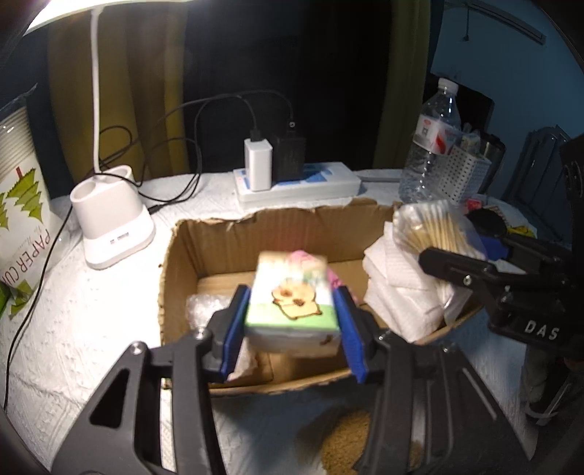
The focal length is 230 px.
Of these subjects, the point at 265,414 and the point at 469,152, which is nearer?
the point at 265,414

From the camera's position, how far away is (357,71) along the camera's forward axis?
63.9 centimetres

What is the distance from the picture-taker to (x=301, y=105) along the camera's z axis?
652 millimetres

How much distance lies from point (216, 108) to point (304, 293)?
2.052ft

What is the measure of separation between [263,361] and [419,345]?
11.8 cm

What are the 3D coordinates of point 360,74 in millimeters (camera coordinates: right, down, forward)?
(264, -608, 650)

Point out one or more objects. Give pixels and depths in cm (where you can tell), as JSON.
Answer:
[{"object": "table", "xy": [73, 311]}, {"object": "tissue pack", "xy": [292, 303], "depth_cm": 10.1}, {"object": "box", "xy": [226, 234], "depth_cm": 17.9}]

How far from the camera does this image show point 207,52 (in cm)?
41.9

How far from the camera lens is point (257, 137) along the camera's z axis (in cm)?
26.0

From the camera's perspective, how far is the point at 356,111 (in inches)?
29.82

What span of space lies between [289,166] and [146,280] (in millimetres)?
221

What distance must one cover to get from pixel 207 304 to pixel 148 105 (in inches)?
15.83

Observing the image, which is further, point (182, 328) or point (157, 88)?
point (157, 88)

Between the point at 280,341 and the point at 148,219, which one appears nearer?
the point at 280,341

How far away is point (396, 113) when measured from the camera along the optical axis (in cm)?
74.5

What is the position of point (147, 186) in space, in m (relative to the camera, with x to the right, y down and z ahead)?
(-0.225, -0.078, 0.295)

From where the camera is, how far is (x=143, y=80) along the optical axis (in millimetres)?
269

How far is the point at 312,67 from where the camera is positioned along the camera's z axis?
0.574 m
